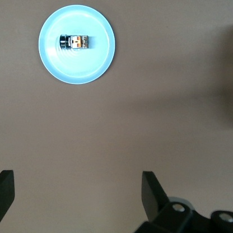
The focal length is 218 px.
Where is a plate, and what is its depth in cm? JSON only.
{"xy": [76, 69], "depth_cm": 54.5}
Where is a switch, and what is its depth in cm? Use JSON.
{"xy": [74, 42], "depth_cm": 50.5}
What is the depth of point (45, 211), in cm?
64.3
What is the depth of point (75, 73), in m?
0.55
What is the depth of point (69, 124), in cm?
58.1
